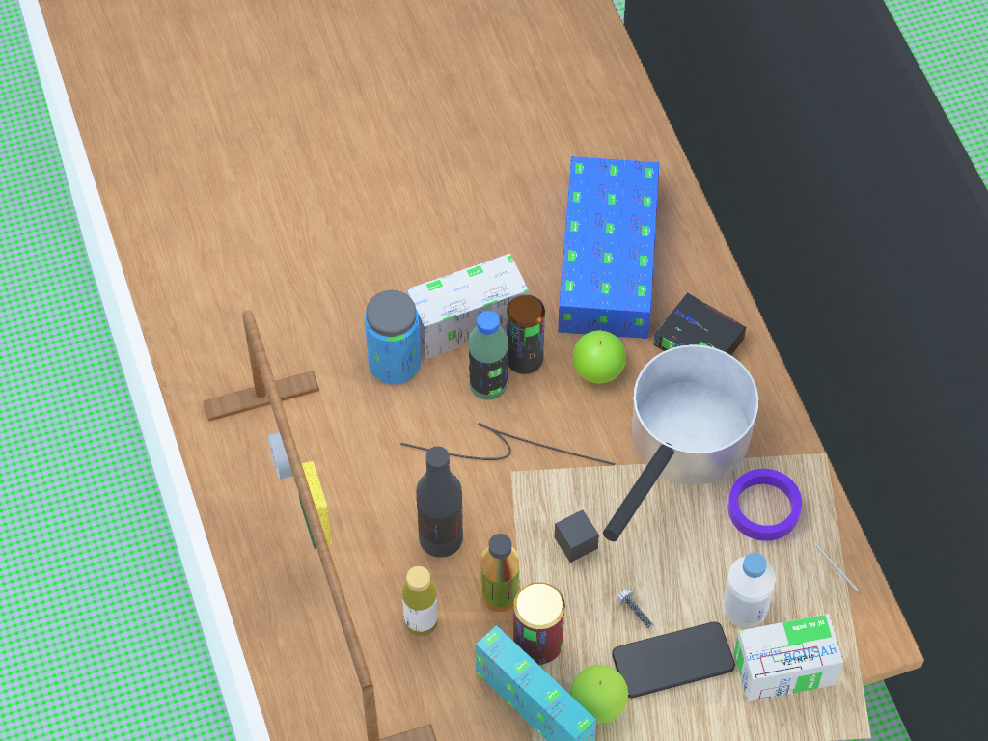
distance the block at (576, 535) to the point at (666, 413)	0.8 ft
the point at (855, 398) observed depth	12.4 ft
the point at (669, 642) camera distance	10.2 ft
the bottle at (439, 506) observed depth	10.0 ft
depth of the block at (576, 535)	10.3 ft
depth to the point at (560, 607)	9.9 ft
